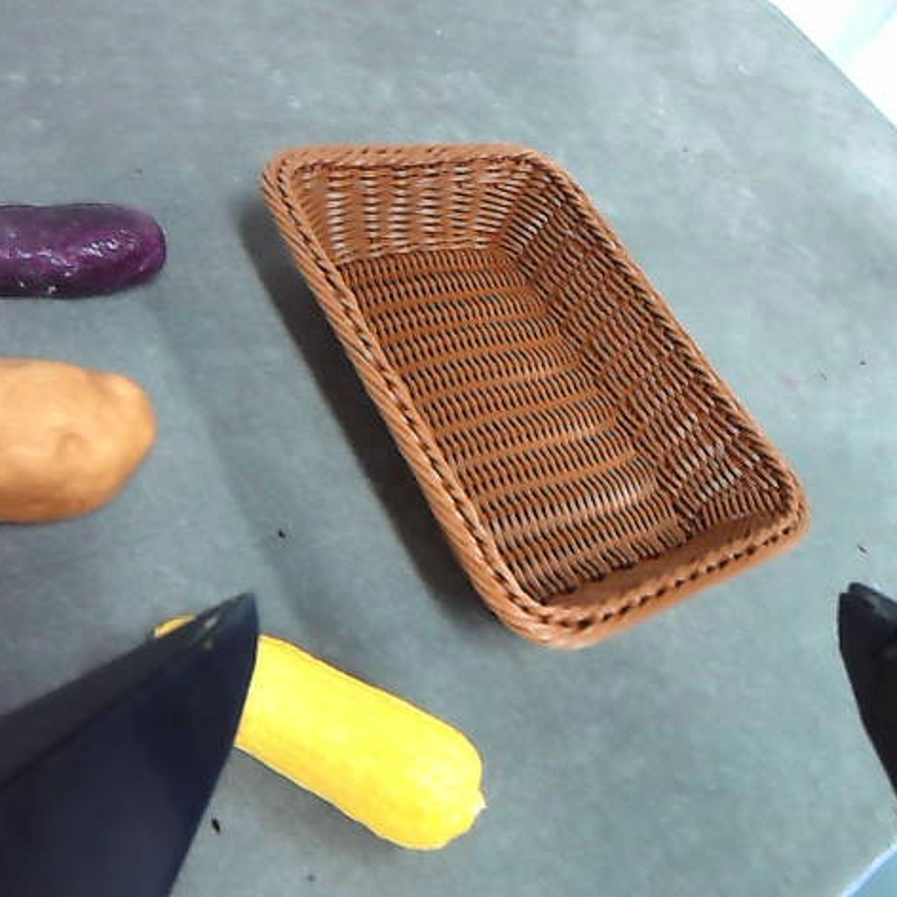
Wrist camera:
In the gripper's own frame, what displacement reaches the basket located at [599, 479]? right 0.025 m; down 0.114 m; forward 0.331 m
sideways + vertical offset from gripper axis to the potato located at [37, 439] left 0.186 m; down 0.037 m
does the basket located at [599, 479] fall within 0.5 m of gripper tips yes
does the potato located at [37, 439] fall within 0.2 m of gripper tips no
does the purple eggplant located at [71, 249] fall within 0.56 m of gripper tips yes
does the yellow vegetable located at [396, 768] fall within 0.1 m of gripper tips no
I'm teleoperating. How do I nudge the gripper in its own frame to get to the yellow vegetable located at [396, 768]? left 0.056 m; down 0.143 m; forward 0.140 m
